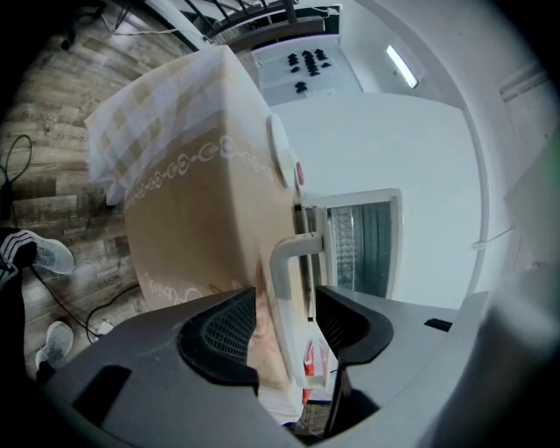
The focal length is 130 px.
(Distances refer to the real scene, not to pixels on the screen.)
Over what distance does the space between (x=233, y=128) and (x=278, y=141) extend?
146 millimetres

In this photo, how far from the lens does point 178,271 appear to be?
0.360 ft

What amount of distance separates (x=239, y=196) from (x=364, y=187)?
669mm

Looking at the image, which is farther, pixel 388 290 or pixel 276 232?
pixel 388 290

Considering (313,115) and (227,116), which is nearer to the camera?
(227,116)

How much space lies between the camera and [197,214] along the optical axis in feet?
0.315

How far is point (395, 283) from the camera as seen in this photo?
278mm

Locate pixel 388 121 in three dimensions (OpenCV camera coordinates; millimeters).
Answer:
(568, -555, 497)

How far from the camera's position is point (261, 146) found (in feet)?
0.504

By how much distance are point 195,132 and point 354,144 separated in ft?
2.367

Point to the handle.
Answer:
(282,262)

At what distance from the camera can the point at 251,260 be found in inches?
4.22

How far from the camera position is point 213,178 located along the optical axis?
0.090 m

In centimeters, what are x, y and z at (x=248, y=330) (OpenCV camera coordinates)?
(-2.4, 7.6, 7.8)

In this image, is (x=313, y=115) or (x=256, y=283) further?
(x=313, y=115)

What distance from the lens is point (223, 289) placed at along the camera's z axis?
10.2 centimetres

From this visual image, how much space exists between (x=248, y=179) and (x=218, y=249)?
67 millimetres

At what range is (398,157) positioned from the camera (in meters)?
0.517
